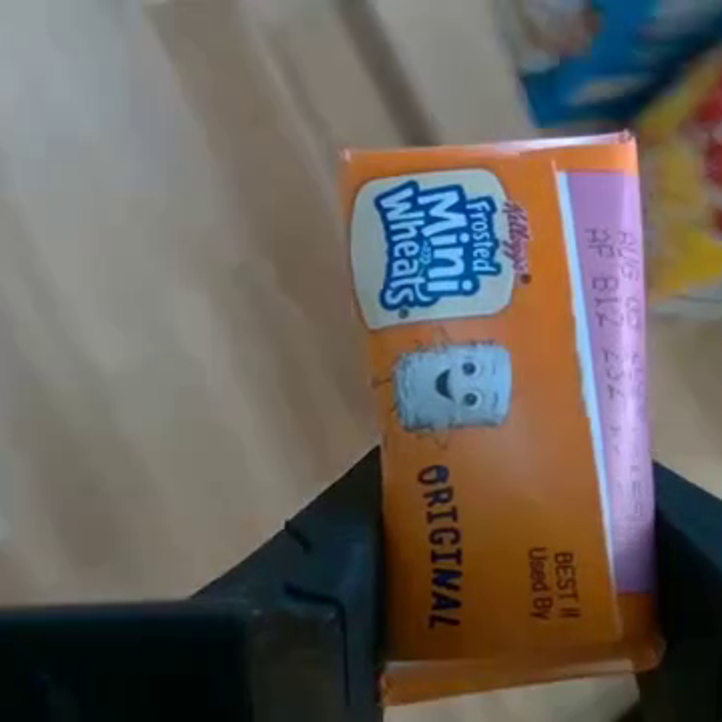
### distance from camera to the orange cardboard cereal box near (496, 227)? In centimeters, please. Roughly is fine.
8 cm

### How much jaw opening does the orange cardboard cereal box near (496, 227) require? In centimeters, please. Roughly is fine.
3 cm

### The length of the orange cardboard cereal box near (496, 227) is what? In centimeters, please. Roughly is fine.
6 cm

